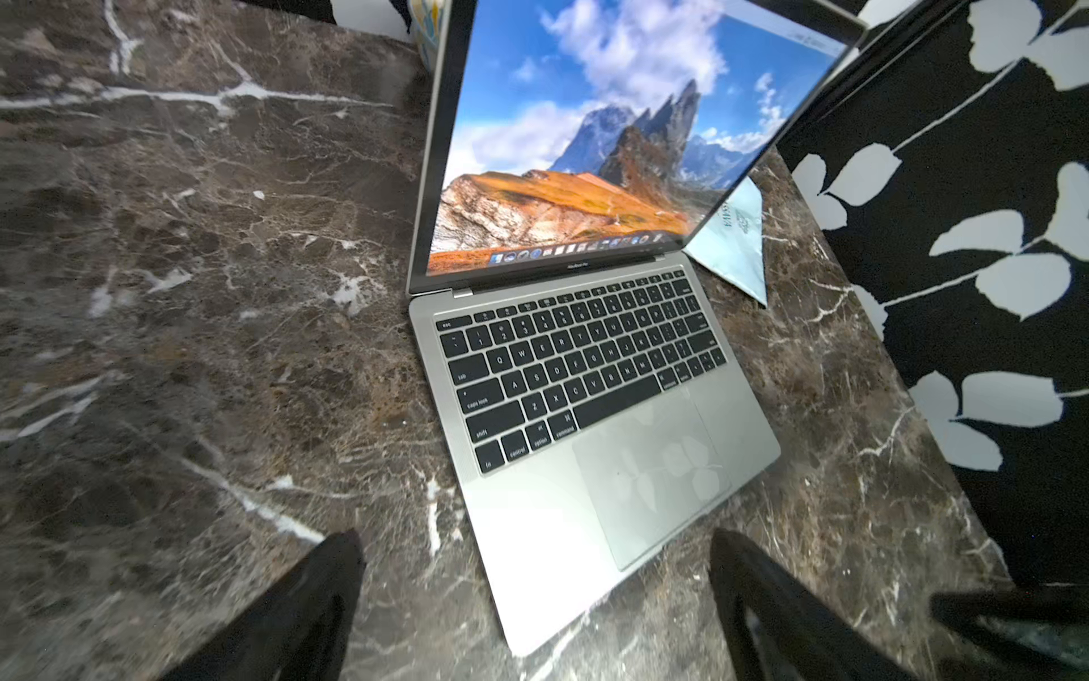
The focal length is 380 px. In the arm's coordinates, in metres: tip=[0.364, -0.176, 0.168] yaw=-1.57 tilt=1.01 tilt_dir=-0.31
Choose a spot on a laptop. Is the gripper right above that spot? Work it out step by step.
Laptop: at (607, 112)
Going straight down, the gripper lands at: (421, 542)
Error right in the picture ≈ 0.048 m
Error up in the picture ≈ 0.195 m
Picture right, in the arm's axes = (cos(yaw), sin(yaw)) = (cos(-1.57), sin(-1.57)) = (0.001, -1.000)
Picture up, in the arm's axes = (-sin(yaw), cos(yaw)) = (1.000, 0.001)
Move = error right × picture right + error up × picture up = 0.048 × (0.001, -1.000) + 0.195 × (1.000, 0.001) = (0.195, -0.048) m
New position = tip + move = (0.364, -0.176) + (0.195, -0.048) = (0.559, -0.224) m
Length of the move = √(0.195² + (-0.048)²) = 0.201 m
Lined up (within 0.02 m)? 0.201 ≥ 0.02, so no
